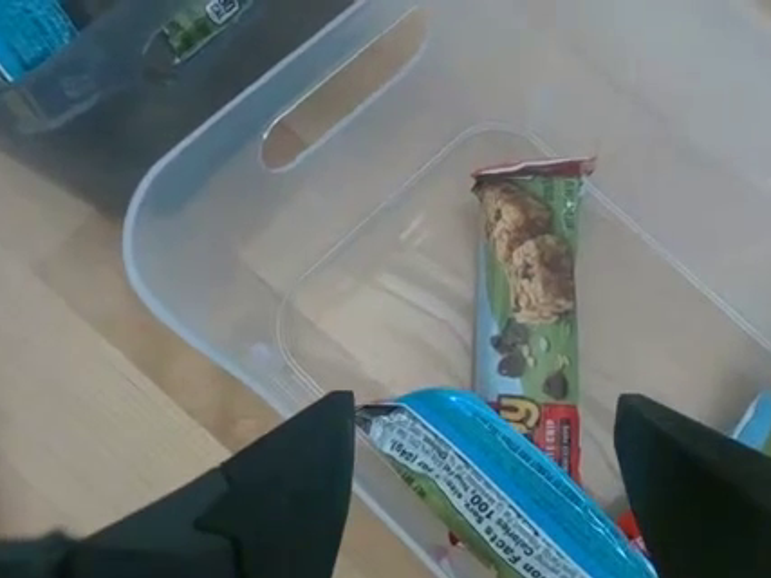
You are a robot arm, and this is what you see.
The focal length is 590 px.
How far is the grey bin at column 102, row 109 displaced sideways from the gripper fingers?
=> 102 mm to the left
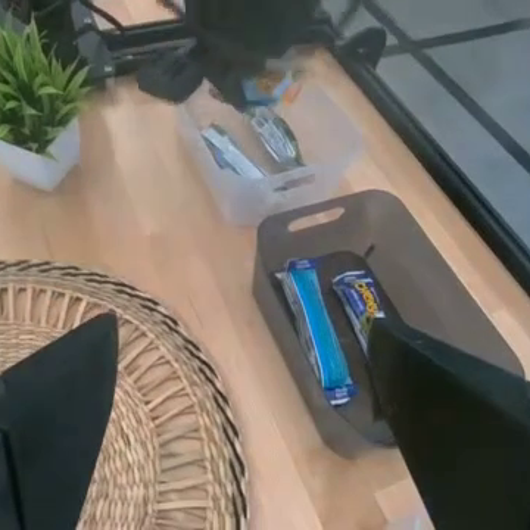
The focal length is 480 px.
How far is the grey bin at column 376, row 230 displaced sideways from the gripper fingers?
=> 159 mm to the right
